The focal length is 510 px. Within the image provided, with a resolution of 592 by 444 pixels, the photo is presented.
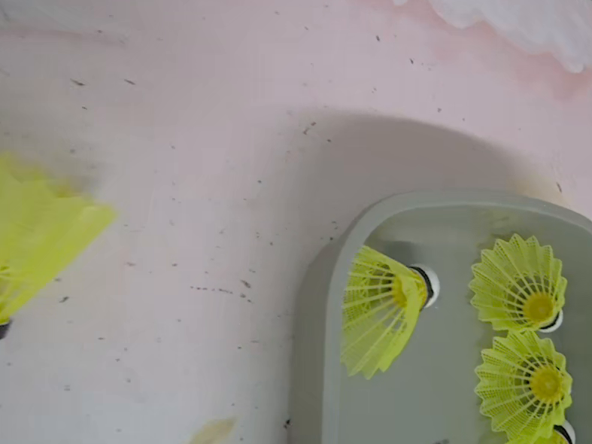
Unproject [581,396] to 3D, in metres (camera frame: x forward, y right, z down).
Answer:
(0.362, 0.212, 0.120)

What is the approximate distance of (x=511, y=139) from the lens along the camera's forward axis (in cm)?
39.5

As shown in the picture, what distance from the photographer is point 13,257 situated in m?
0.190

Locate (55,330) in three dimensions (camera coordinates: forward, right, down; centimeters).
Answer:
(22.8, -10.2, 4.3)

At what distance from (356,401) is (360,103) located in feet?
0.560

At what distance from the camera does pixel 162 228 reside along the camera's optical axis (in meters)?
0.254

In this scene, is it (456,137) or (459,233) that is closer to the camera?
(459,233)

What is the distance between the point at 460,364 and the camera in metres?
0.336

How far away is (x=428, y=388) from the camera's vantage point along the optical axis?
1.053 ft

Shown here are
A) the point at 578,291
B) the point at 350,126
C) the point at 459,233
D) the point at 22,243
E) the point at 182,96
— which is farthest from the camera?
the point at 578,291

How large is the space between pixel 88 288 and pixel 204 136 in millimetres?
89

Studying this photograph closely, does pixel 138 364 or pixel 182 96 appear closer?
pixel 138 364

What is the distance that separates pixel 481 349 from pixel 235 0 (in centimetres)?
26.5

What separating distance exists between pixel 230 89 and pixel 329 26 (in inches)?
3.29

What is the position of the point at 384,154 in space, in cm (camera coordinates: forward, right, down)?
(32.7, 5.8, -4.2)

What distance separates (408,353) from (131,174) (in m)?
0.190

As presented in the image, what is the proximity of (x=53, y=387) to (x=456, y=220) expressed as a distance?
226 millimetres

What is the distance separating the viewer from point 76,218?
19.3 centimetres

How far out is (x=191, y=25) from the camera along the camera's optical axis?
10.70 inches

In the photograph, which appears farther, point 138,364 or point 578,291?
point 578,291

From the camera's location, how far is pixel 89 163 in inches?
9.48

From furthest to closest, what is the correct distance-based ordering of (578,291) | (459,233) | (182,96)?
(578,291)
(459,233)
(182,96)

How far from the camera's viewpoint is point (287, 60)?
0.981ft
